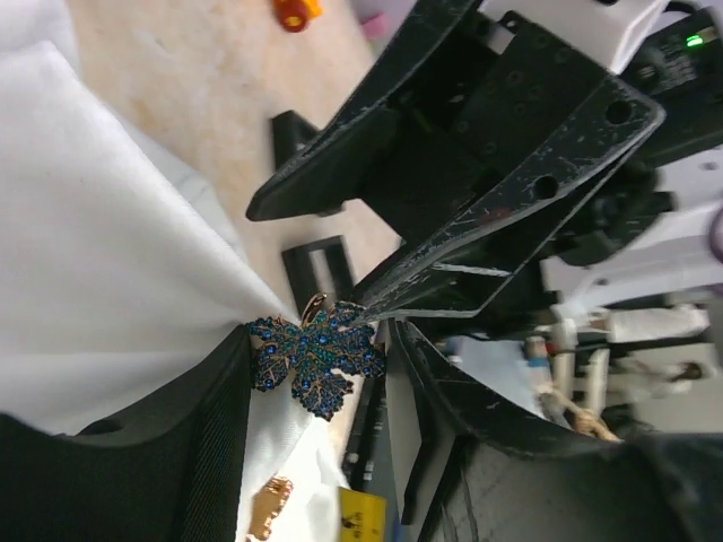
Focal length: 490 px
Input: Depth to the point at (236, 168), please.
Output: approximately 34.7cm
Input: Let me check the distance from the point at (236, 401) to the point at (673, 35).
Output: approximately 24.1cm
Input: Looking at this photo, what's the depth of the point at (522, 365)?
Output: approximately 104.9cm
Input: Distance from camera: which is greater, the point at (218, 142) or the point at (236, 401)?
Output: the point at (218, 142)
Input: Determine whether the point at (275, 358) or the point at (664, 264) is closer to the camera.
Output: the point at (275, 358)
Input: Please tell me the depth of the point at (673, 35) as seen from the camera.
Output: approximately 22.3cm
